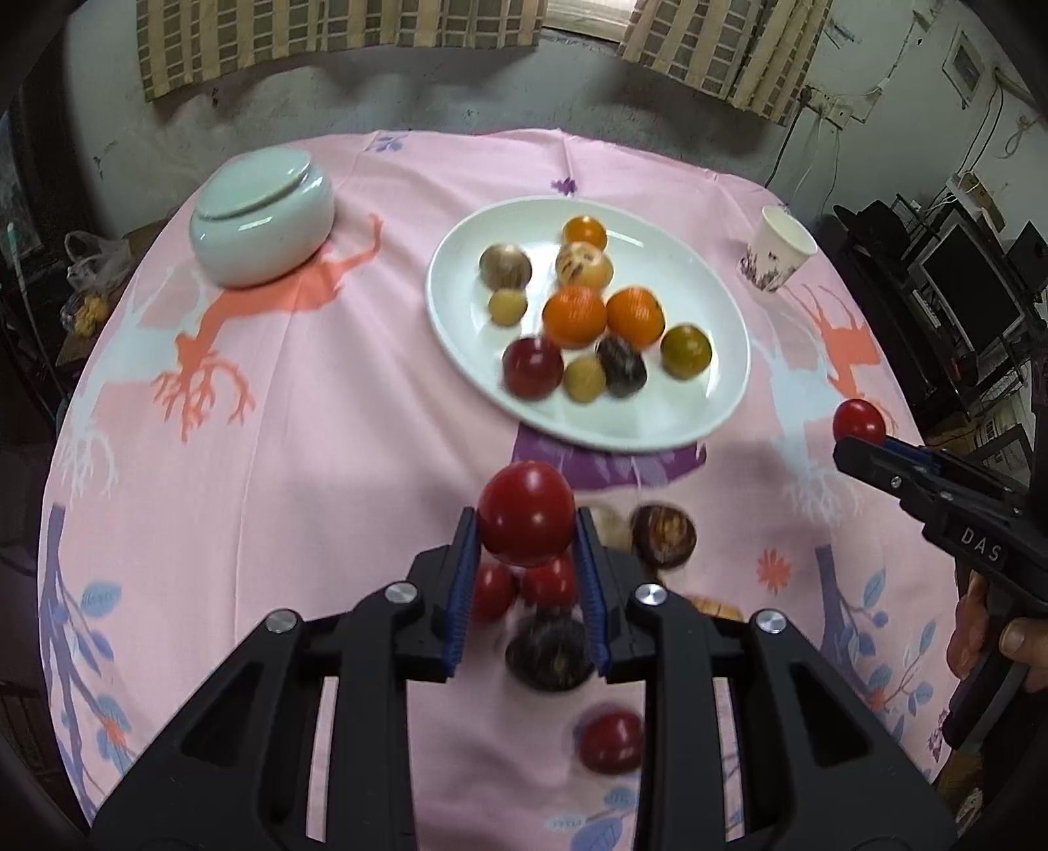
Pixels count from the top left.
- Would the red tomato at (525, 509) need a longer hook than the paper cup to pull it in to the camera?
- No.
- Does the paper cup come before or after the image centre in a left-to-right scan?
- After.
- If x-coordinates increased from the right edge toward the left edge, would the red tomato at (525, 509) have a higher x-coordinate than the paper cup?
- Yes.
